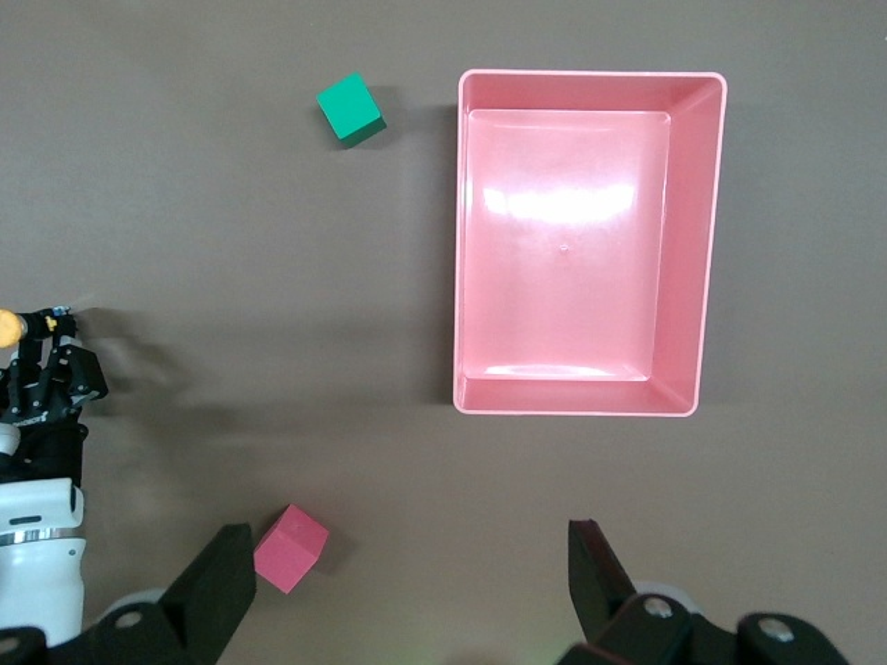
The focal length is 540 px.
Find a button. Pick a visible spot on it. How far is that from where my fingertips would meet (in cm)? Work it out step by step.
Where the fingertips would meet: pixel (411, 529), depth ≈ 16.4 cm
Button: pixel (11, 327), depth ≈ 50.2 cm
Forward = object depth - fingertip depth = 50.2 - 16.4 = 33.8 cm
Right of the fingertips ≈ -40.0 cm
Down from the fingertips ≈ -6.6 cm
Distance = √(forward² + right² + down²) = √(33.8² + (-40.0)² + (-6.6)²) = 52.8 cm
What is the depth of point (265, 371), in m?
0.632
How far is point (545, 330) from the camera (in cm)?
61.7
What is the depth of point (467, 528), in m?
0.662
